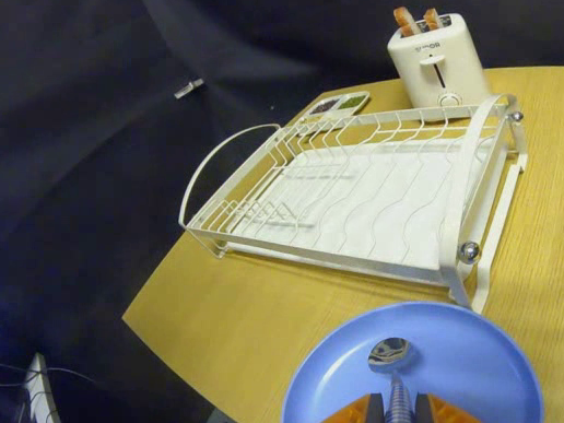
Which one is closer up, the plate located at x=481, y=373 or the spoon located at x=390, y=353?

the plate

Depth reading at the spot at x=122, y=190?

979 mm

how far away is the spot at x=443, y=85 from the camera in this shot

448 mm

